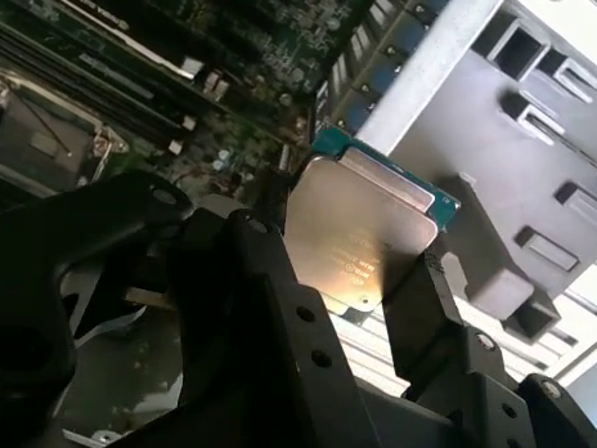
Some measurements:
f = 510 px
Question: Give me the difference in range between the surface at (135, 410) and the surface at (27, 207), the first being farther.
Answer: That's about 233 millimetres.

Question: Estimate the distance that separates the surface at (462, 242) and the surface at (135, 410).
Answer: I'd say 237 millimetres.

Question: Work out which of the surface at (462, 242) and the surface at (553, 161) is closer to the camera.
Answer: The surface at (462, 242).

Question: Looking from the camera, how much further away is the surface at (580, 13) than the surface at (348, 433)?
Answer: By about 280 millimetres.

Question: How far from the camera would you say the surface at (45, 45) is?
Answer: Depth: 345 millimetres.

